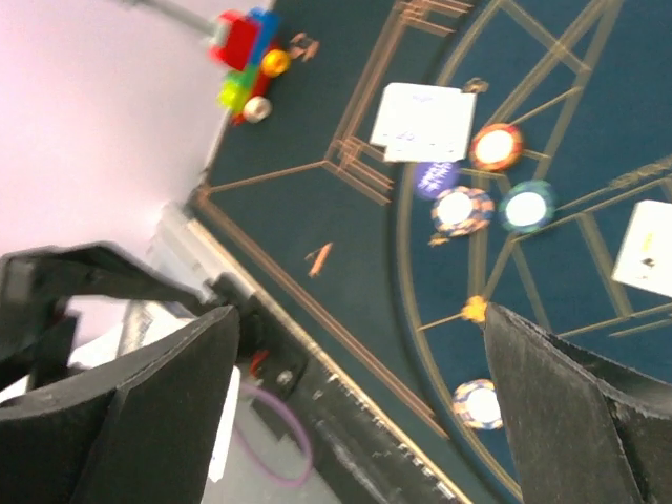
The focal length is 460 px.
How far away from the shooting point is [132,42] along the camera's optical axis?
0.602 meters

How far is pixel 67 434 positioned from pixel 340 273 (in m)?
0.459

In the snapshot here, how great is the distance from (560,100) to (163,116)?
1.774 feet

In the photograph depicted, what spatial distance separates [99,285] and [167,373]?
8.62 inches

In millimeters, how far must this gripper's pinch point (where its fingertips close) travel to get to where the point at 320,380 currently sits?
405

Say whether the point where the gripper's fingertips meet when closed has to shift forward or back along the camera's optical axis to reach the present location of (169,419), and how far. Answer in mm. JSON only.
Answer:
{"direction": "back", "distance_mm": 48}

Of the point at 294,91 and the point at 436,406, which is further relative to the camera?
the point at 294,91

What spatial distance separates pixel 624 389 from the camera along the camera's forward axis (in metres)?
0.075

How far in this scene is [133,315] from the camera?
33.2cm

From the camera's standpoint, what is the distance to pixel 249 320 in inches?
23.35

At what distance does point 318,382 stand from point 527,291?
26.8 cm

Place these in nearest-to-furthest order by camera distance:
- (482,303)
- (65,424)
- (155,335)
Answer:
1. (65,424)
2. (155,335)
3. (482,303)

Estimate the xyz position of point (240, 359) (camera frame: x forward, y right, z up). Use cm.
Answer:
(59.1, -12.1, -13.8)

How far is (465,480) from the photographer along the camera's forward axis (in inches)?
16.23

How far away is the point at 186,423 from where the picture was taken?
10.8 centimetres

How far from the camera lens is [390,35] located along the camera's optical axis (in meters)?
0.496

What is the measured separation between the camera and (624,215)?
33.8 centimetres

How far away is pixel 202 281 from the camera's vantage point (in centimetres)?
69.6

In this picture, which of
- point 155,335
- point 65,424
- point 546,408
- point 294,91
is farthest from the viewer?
point 294,91

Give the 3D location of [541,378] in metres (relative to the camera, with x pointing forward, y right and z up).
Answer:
(0.096, 0.045, -0.028)

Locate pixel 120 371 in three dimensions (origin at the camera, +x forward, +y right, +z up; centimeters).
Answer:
(9.2, -4.3, -2.4)

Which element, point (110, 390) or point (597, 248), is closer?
point (110, 390)

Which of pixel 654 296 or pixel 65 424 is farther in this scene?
pixel 654 296

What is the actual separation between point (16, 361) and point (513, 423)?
27.2 cm

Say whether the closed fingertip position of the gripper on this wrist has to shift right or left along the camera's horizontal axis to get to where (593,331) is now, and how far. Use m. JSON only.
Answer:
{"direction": "right", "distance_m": 0.197}

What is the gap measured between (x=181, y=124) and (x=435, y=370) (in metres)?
0.523

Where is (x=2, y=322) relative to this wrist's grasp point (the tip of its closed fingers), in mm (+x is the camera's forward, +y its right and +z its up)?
(104, -185, -10)
